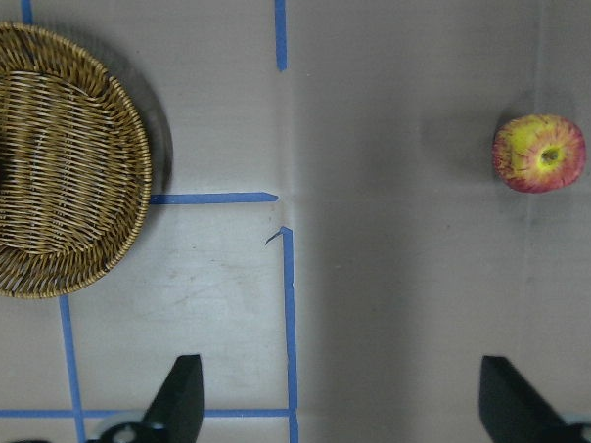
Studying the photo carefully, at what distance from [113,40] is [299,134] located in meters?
0.194

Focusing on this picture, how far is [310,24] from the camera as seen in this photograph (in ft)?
1.364

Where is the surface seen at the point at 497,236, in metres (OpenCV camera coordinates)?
(0.201, 0.015, 0.453)

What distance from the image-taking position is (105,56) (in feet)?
1.401

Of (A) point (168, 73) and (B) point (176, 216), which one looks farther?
(B) point (176, 216)

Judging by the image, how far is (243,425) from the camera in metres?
0.506

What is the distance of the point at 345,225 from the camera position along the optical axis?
1.493 ft

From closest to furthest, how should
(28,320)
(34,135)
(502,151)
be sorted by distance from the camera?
(502,151) → (34,135) → (28,320)

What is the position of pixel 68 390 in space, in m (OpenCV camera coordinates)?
(-0.249, 0.186, 0.504)

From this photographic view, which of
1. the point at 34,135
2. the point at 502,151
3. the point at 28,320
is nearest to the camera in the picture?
the point at 502,151

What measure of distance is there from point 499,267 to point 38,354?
0.495 m

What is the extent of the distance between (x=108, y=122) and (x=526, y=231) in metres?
0.420

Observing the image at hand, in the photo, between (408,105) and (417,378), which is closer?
(408,105)

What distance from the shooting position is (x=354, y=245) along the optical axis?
45.9 centimetres

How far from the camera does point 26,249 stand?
463 millimetres

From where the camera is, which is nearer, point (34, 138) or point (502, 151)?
point (502, 151)

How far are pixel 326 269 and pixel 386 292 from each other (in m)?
0.067

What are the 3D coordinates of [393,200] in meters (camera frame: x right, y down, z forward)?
(0.097, -0.020, 0.448)

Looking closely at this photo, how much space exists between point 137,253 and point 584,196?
0.448m

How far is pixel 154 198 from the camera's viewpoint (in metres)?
0.454

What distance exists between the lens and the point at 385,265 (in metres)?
0.463

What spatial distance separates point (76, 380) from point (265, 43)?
407 mm

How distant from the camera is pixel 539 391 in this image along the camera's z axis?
0.488 metres
